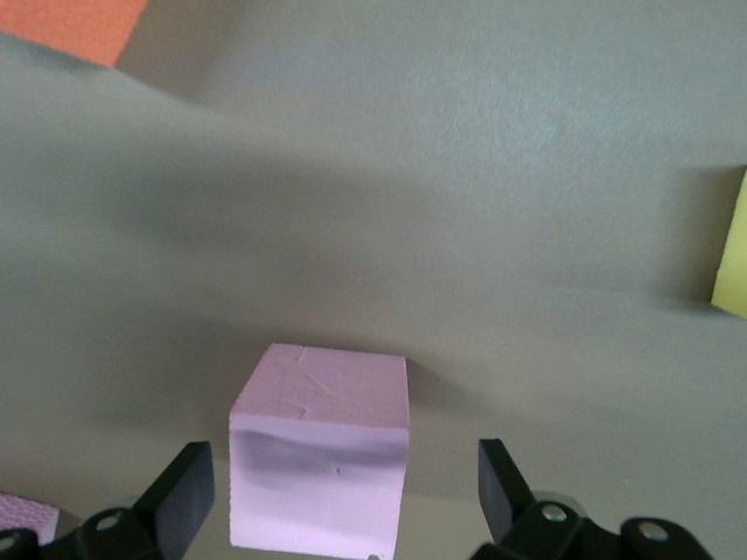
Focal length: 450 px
Comparing the pink block at (320, 417) and the yellow block at (730, 291), the object at the greater distance from the gripper's fingertips is the yellow block.
Direction to move the gripper sideways, away from the orange block at (91, 29): right.
In this shot, the vertical image direction of the yellow block at (730, 291) with respect to the orange block at (91, 29) is down.
